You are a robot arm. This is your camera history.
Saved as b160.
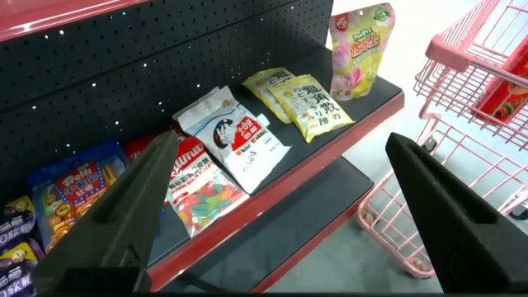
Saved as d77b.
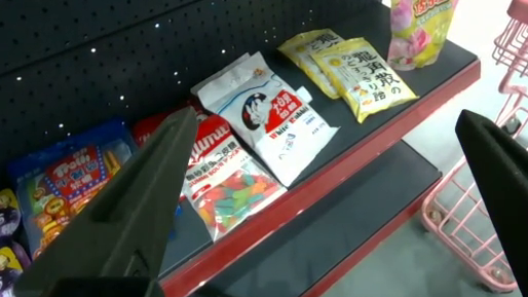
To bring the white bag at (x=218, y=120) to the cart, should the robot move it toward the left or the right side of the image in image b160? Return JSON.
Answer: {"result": "right"}
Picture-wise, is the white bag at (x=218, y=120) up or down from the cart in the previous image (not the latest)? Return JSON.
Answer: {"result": "down"}
